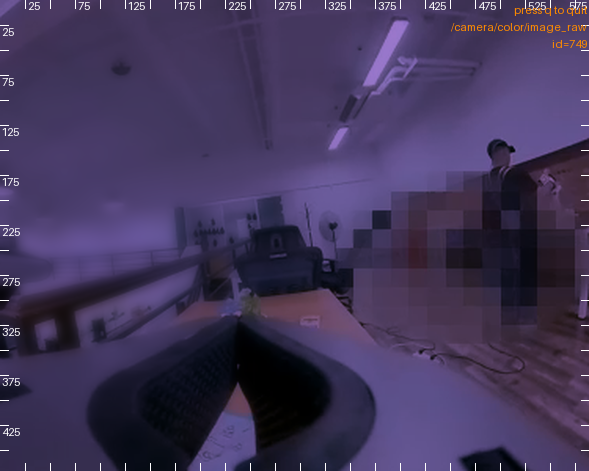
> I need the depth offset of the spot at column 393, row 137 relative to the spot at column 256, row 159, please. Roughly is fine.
-0.9 m, approximately.
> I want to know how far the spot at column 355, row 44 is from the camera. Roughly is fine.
It's roughly 2.6 m from the lens.
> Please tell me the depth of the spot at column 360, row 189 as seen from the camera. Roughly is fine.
Its depth is about 6.0 m.
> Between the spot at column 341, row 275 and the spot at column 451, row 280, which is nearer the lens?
The nearer one is the spot at column 341, row 275.
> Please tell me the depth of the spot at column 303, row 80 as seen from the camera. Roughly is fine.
The depth is 3.3 m.
